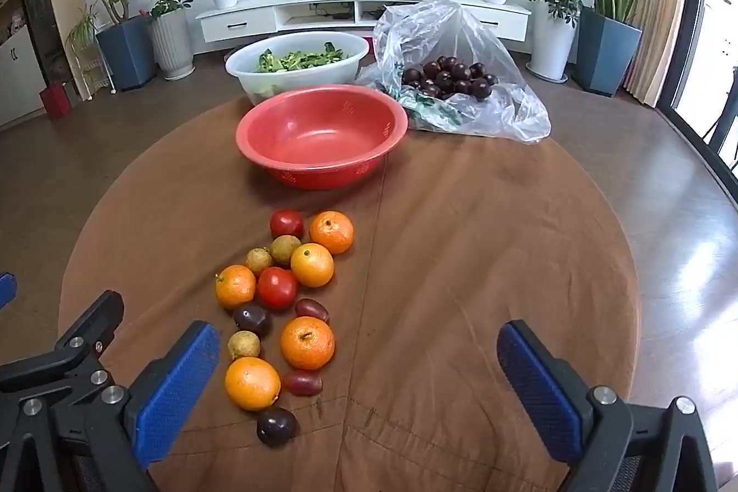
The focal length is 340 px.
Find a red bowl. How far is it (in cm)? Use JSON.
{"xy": [327, 136], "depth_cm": 44.3}
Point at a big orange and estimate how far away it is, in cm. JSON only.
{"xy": [305, 340], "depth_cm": 22.3}
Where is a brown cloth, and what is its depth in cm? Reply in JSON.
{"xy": [416, 455], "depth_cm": 18.7}
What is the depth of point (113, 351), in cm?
23.5
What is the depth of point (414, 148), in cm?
42.4
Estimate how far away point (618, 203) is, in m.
1.032
